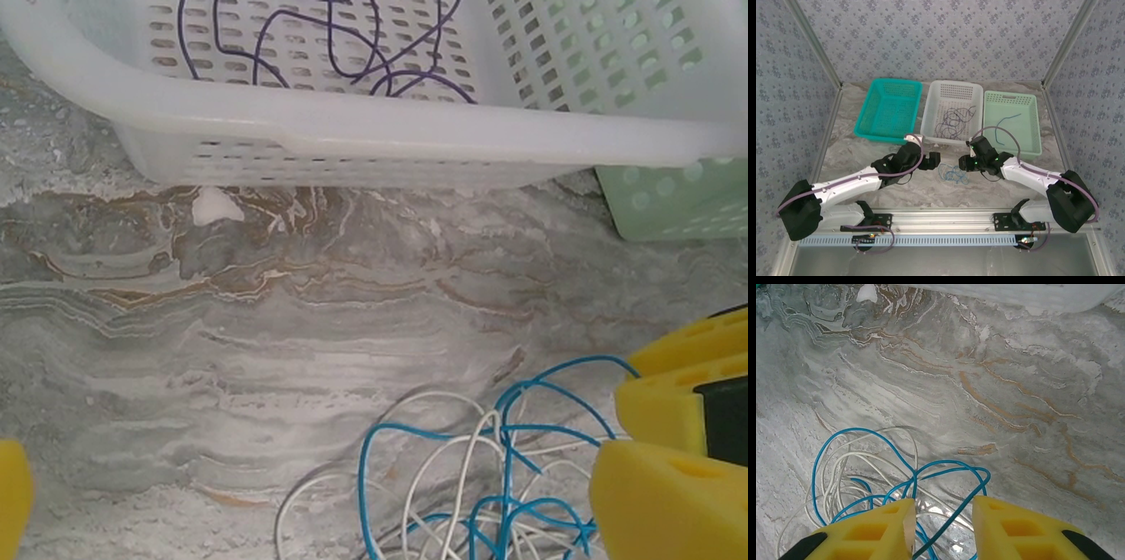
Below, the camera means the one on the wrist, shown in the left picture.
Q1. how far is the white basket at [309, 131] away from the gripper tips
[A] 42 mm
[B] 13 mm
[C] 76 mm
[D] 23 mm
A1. C

